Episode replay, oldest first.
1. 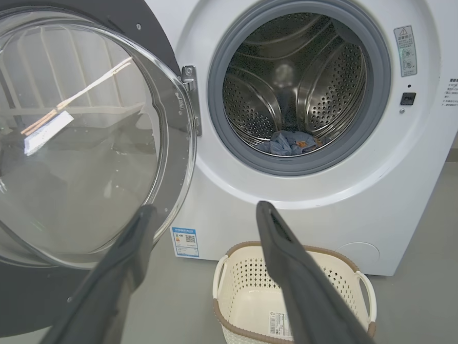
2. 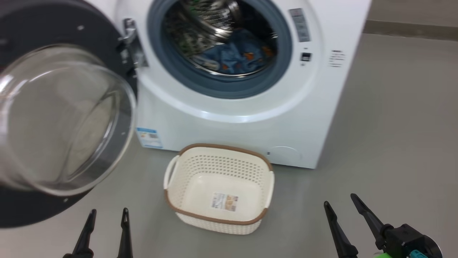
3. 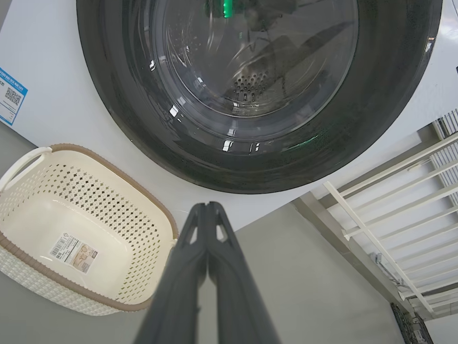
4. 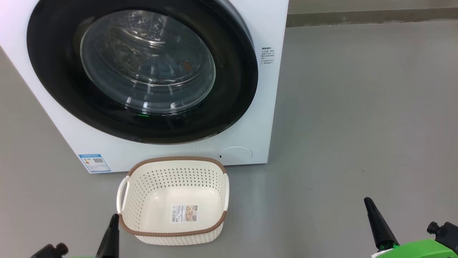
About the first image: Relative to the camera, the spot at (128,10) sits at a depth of 288 millimeters.
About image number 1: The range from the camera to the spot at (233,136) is 508 millimeters.
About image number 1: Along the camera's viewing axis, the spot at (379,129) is 464 millimeters out.
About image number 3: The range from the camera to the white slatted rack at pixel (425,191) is 1503 millimeters.
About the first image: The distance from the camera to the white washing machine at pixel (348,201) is 527 millimeters.
